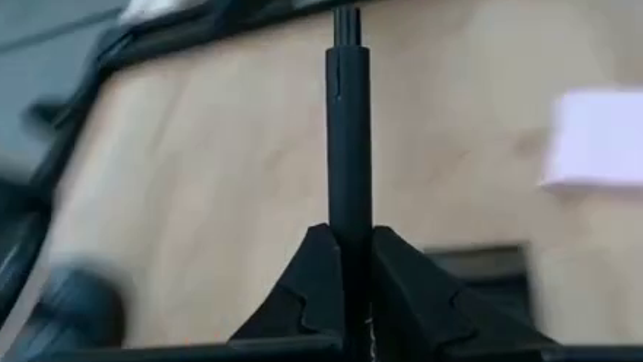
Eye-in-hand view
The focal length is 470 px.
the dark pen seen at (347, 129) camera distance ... 9.7 cm.
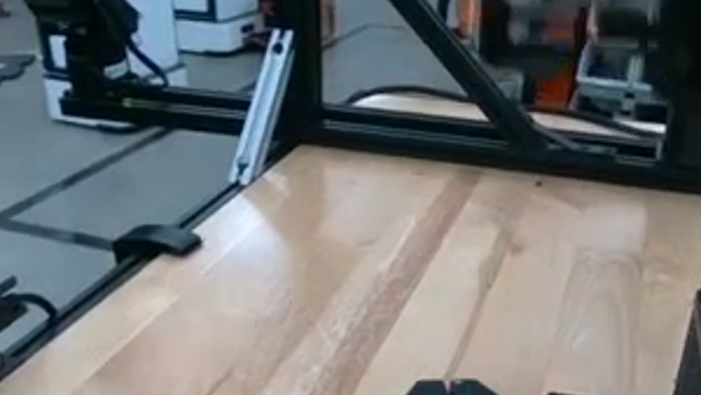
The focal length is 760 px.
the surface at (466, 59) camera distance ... 65.4 cm.
